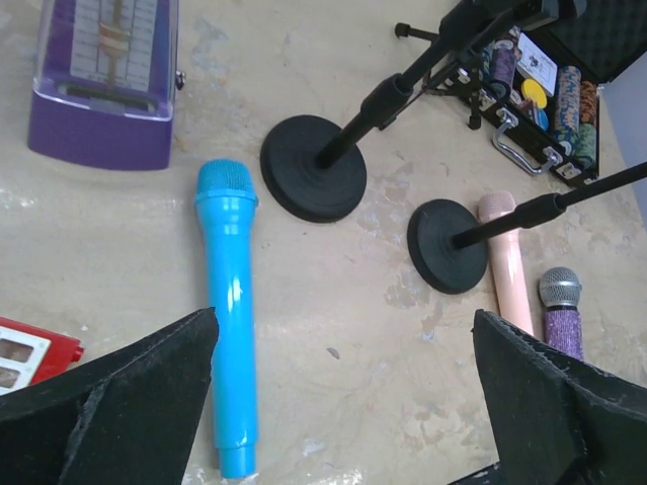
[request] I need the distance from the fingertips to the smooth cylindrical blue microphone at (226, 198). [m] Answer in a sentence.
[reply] The straight-line distance between the gripper tips and the smooth cylindrical blue microphone at (226, 198) is 0.212 meters.
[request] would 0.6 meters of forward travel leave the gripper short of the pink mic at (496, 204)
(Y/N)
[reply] N
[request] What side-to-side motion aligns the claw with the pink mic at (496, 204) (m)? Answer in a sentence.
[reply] The arm's lateral step to align the jaws with the pink mic at (496, 204) is 0.160 meters to the right.
